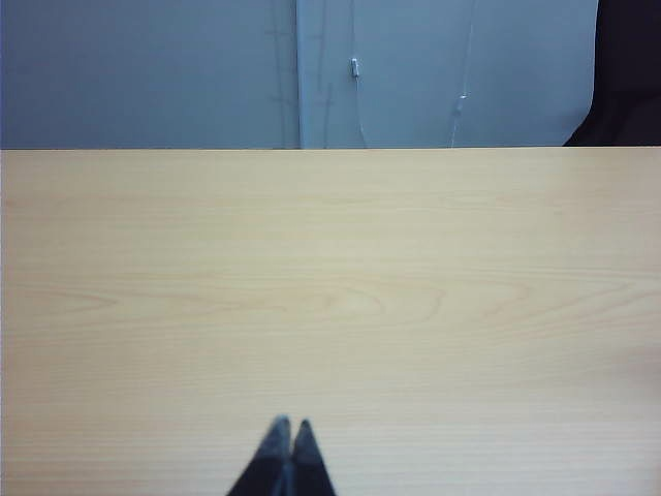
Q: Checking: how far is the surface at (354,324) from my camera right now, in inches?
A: approximately 14.2 in
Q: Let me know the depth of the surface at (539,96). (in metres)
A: approximately 1.940 m
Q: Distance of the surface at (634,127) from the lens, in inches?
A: approximately 56.8 in
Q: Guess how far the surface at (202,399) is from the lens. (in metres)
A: approximately 0.297 m
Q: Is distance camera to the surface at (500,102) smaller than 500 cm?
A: yep
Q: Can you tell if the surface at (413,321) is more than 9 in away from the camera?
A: yep
